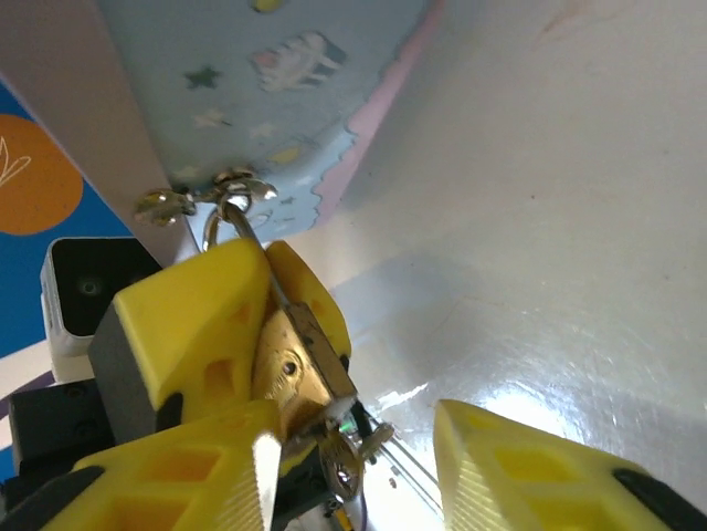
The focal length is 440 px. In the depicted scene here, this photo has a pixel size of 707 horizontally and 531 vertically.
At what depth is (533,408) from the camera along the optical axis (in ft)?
0.481

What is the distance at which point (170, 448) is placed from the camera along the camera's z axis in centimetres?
7.1

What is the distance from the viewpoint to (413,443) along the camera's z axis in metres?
0.289

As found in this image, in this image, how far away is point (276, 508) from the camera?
136 millimetres

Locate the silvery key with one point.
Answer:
[346, 460]

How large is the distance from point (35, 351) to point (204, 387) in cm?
68.3

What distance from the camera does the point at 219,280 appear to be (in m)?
0.101

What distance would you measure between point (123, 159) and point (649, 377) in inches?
5.22

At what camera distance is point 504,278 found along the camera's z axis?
131mm

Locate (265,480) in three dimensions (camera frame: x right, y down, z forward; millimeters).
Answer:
(-16, 41, 83)

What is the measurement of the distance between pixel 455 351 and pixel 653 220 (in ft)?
0.351

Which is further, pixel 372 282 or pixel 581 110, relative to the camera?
pixel 372 282

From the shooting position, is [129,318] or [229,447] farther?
[129,318]

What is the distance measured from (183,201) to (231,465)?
0.273 feet

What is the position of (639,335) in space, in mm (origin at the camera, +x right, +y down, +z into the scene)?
(65, 16, 97)

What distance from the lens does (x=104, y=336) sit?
11.8cm

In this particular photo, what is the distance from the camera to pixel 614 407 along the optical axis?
0.369 feet

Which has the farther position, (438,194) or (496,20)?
(438,194)
